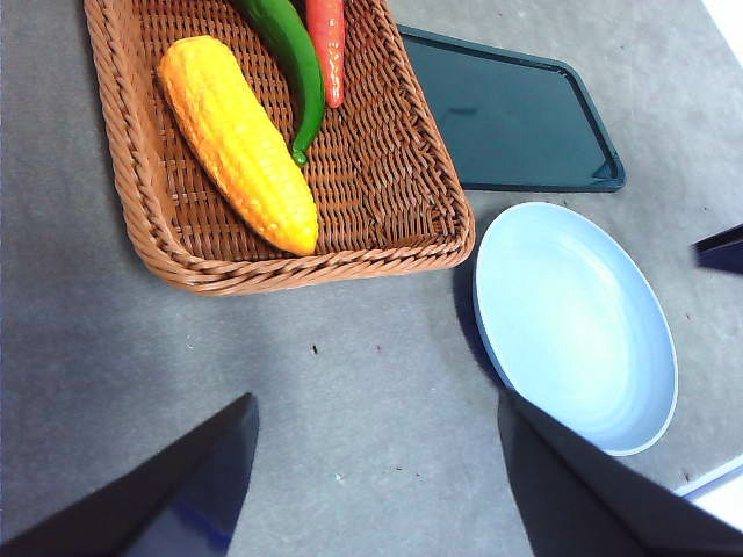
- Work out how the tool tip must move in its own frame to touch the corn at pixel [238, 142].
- The gripper should go 0.075 metres left, 0.041 metres up and 0.181 metres forward.
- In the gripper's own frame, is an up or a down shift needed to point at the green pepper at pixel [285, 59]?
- It's up in the gripper's frame.
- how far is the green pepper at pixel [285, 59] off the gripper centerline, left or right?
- Just about 0.066 metres left.
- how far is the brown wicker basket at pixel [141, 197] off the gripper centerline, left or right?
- Just about 0.105 metres left.
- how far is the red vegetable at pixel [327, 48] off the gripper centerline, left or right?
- Just about 0.037 metres left.
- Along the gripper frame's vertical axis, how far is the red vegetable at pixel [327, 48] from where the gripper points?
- Shift 0.093 metres up.
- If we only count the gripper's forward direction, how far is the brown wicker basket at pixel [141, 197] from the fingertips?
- Approx. 0.124 metres.
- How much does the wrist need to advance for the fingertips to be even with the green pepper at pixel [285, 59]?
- Looks like 0.285 metres.
